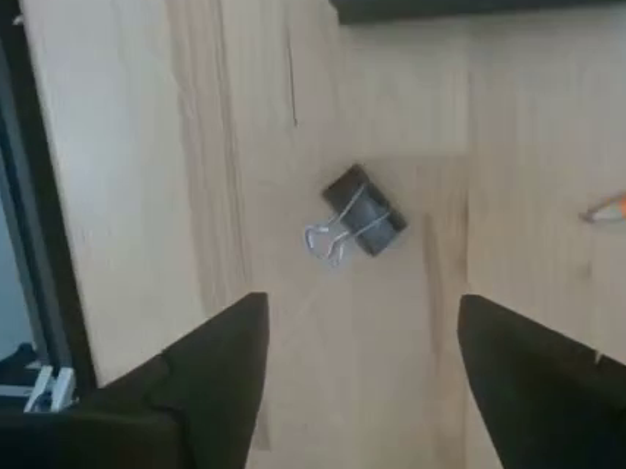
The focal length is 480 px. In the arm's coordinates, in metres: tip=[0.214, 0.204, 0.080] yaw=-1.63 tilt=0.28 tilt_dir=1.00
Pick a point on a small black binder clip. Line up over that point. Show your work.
Small black binder clip: at (358, 220)
Spot straight below the gripper: (408, 243)
Gap right in the image ~ -0.019 m
Gap up in the image ~ 0.010 m
Image right, in the arm's axes = (cos(yaw), sin(yaw)) = (cos(-1.63), sin(-1.63)) = (-0.059, -0.998)
Image up, in the arm's axes = (-sin(yaw), cos(yaw)) = (0.998, -0.059)
Move = gap right * image right + gap up * image up = -0.019 * (-0.059, -0.998) + 0.010 * (0.998, -0.059) = (0.011, 0.018) m
Goal = tip + move = (0.214, 0.204) + (0.011, 0.018) = (0.225, 0.222) m
Distance to move = sqrt(0.011**2 + 0.018**2) = 0.021 m
Already lined up (within 0.02 m)? 0.021 >= 0.02, so no
